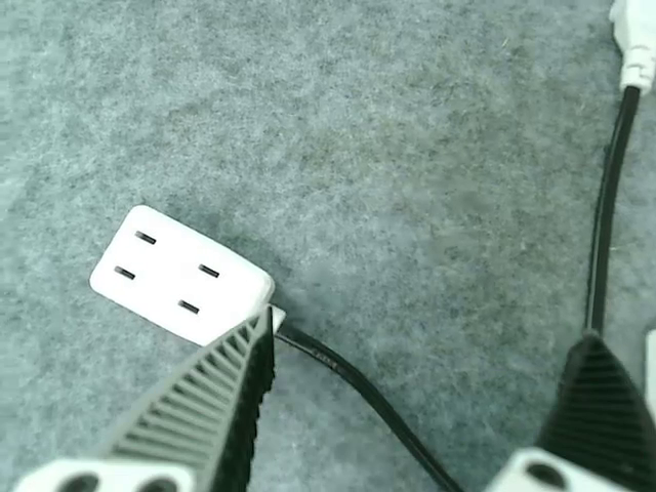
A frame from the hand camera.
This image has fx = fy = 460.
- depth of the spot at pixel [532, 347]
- about 13.2cm
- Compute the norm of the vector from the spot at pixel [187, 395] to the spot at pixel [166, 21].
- about 10.9cm
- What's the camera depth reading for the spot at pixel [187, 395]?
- about 9.3cm
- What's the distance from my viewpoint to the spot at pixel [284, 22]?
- about 13.8cm
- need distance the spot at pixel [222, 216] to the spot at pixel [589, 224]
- about 10.4cm
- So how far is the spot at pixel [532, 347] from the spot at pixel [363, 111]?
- about 8.3cm
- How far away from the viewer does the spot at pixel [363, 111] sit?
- about 13.5cm
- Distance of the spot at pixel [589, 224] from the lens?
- about 13.2cm
